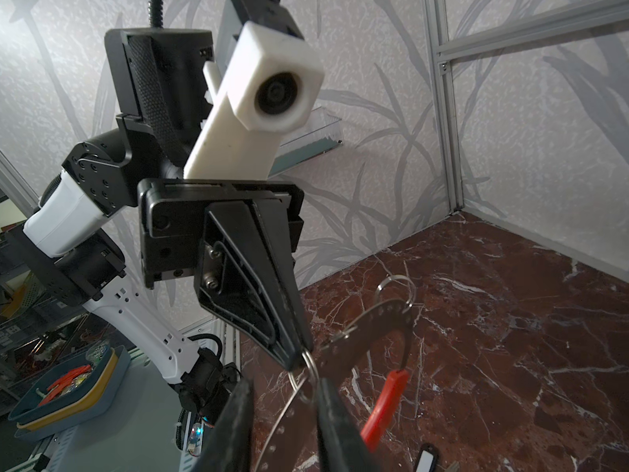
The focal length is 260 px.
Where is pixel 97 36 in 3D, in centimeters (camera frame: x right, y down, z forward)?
(-44.3, -38.1, 49.1)

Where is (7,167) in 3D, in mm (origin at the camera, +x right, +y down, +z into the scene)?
(-683, -144, 509)

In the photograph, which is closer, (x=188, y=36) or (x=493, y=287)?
(x=188, y=36)

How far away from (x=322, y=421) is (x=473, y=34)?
29.61 inches

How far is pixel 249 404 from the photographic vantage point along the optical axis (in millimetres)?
77

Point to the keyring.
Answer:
(384, 315)

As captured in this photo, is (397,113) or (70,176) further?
(397,113)

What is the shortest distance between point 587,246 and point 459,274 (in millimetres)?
224

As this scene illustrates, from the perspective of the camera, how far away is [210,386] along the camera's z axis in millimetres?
462

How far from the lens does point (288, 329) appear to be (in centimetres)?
11.1

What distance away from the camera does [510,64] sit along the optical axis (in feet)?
1.880

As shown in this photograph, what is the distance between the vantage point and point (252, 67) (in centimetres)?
9.8

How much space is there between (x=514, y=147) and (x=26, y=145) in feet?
3.529

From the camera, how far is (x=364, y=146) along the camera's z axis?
74.5 cm

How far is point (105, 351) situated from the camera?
67.0 centimetres

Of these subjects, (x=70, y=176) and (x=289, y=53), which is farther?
(x=70, y=176)

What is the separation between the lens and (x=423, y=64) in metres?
0.705

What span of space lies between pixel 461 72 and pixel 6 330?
2.994 m
